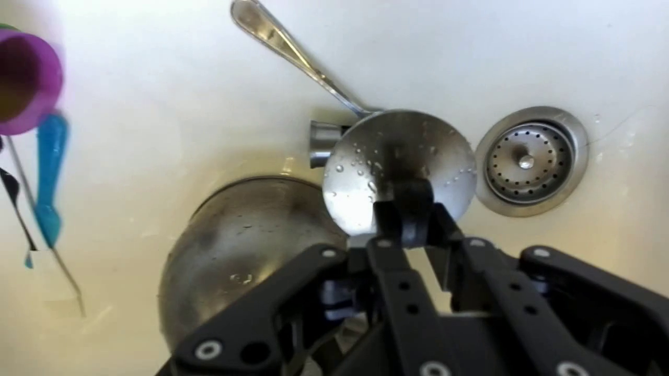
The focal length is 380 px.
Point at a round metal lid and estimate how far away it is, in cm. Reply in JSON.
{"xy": [365, 161], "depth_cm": 17.9}
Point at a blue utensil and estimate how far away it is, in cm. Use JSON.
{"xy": [50, 173], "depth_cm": 35.5}
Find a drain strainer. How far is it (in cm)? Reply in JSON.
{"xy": [529, 161], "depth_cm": 36.6}
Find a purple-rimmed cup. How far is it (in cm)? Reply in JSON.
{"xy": [52, 78], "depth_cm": 31.8}
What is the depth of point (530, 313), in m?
0.088
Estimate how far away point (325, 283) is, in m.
0.109
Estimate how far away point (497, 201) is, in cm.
37.7
